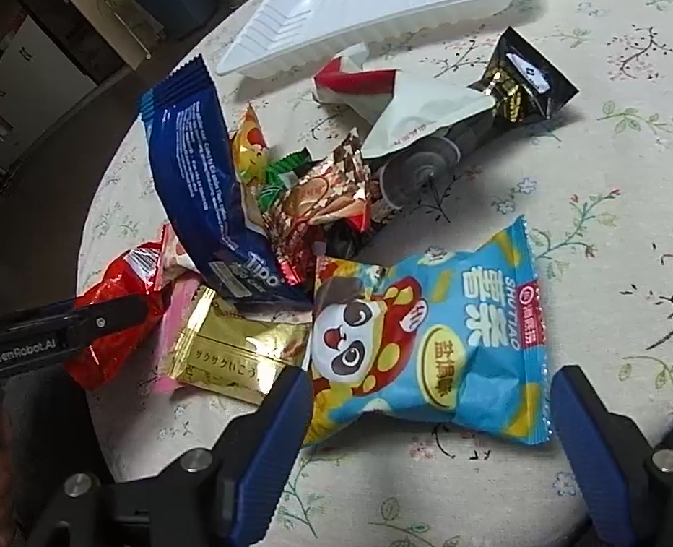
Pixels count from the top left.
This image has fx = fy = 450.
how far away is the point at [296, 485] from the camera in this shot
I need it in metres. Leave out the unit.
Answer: 0.154
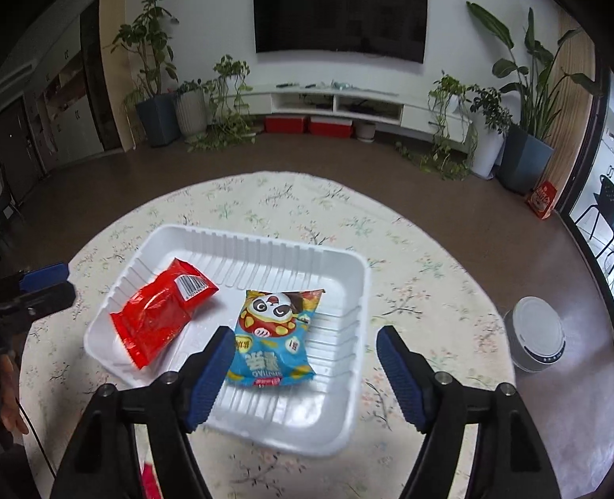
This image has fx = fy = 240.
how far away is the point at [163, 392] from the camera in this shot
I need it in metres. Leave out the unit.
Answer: 0.057
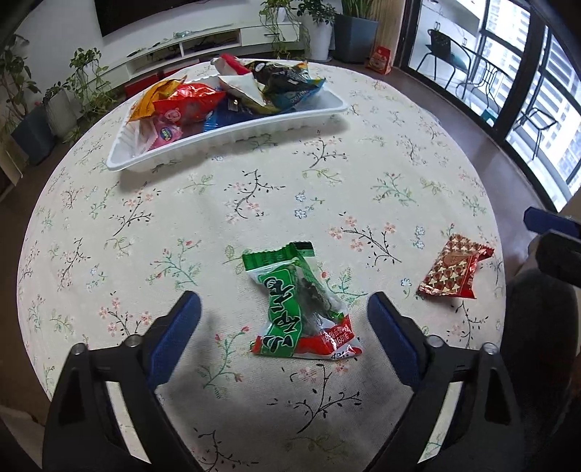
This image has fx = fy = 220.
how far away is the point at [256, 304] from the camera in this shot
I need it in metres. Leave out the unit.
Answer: 0.130
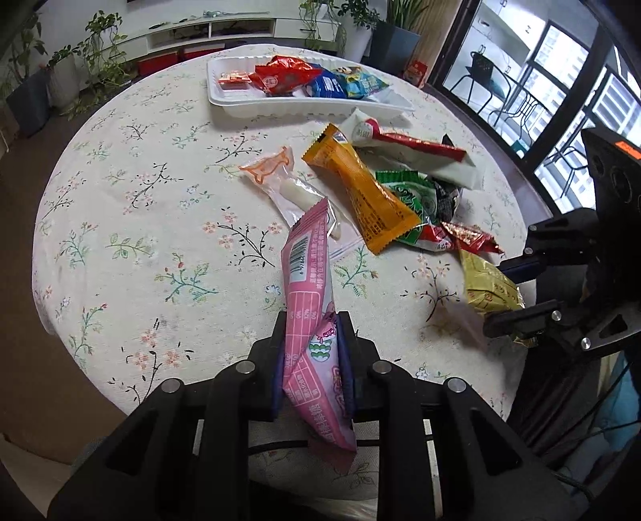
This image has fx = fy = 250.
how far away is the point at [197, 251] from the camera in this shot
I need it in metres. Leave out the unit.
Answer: 0.179
